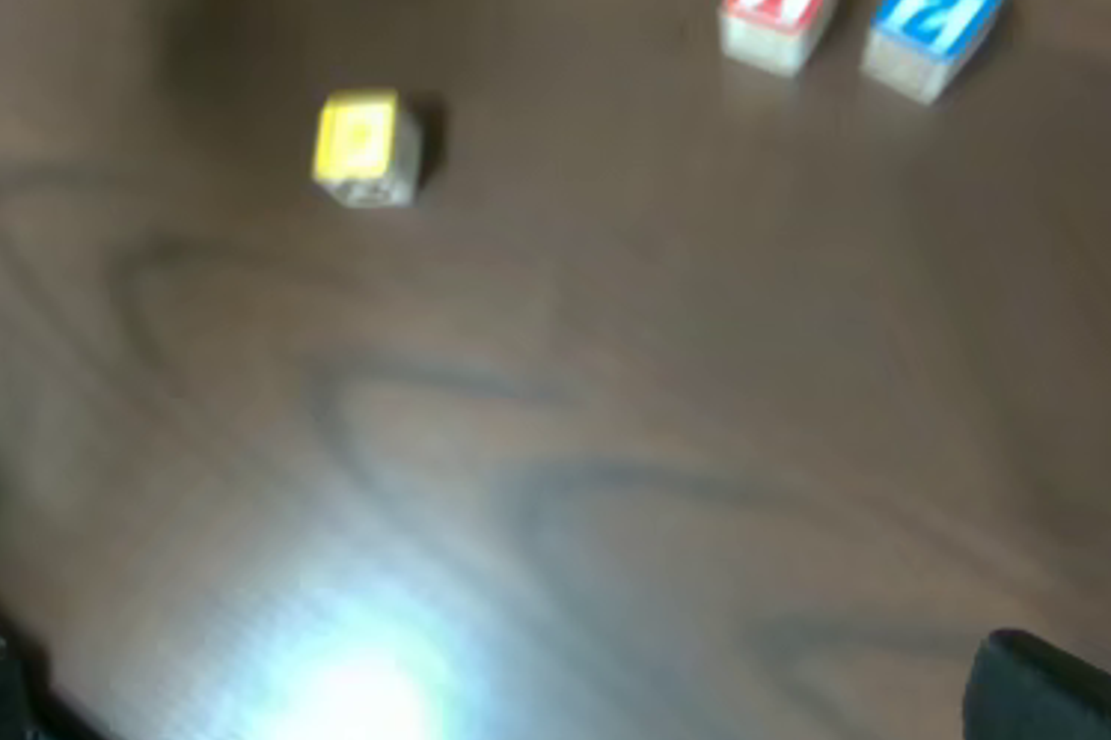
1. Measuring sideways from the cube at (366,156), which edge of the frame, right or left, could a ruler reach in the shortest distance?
left
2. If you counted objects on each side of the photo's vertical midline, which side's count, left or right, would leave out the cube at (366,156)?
right
